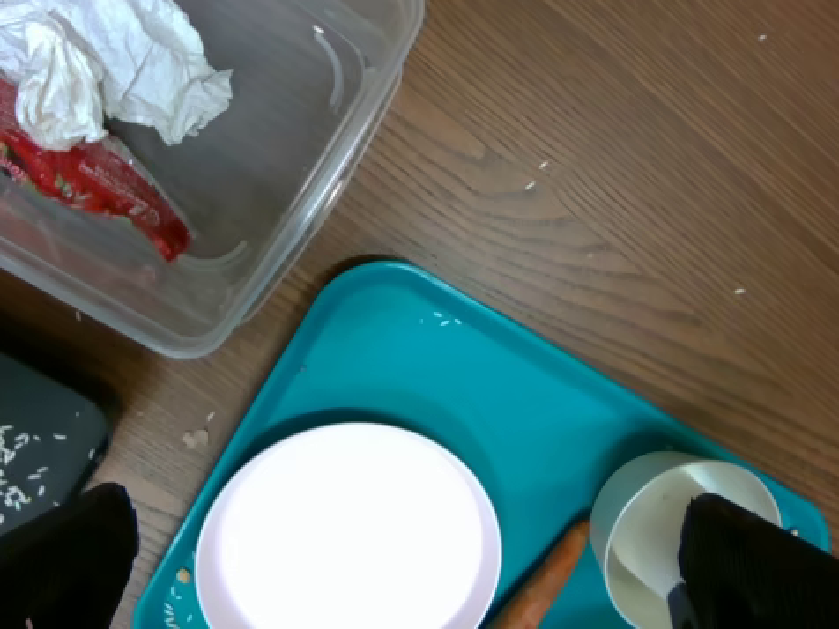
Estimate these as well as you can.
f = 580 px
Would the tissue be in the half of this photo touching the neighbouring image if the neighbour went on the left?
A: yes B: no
A
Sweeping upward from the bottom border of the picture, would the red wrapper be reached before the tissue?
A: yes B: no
A
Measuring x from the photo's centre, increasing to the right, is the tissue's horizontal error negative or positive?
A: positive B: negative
B
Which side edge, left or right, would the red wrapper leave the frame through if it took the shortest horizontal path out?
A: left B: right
A
